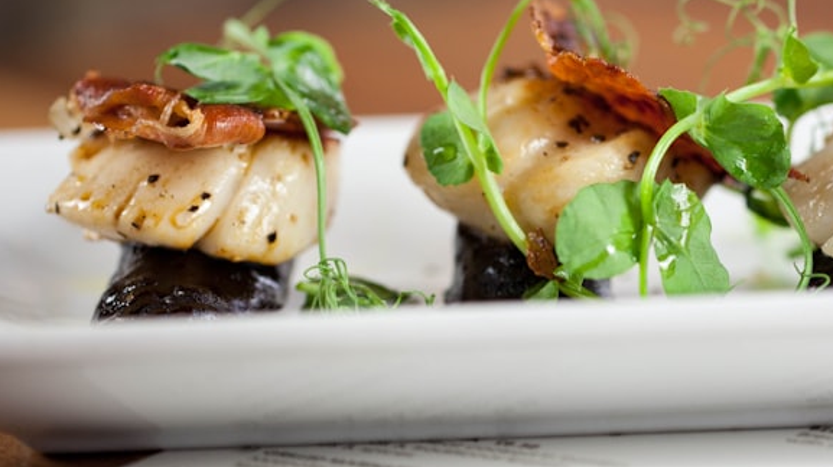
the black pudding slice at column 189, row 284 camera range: 34.0 centimeters
